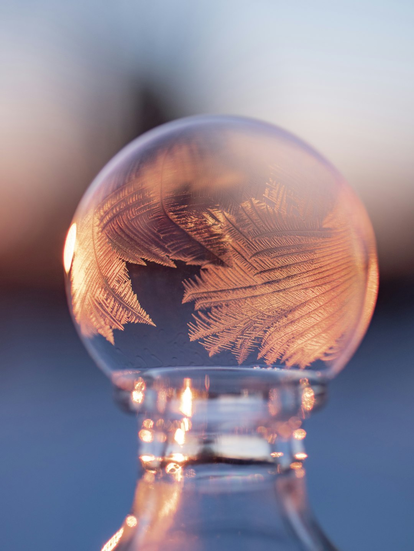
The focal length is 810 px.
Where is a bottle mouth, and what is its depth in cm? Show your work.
Pixel: (222, 385)
Edge pixels: (113, 384), (325, 387)
Size in pixels = √((325 - 113)² + (387 - 384)²) = 212 px
Actual size ≈ 2.9 cm
Distance from the camera = focal length · actual size / size in pixels = 810 · 2.9 / 212 = 11.1 cm
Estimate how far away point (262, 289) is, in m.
0.108
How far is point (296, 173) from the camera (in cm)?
11.0
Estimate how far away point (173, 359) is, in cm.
10.9
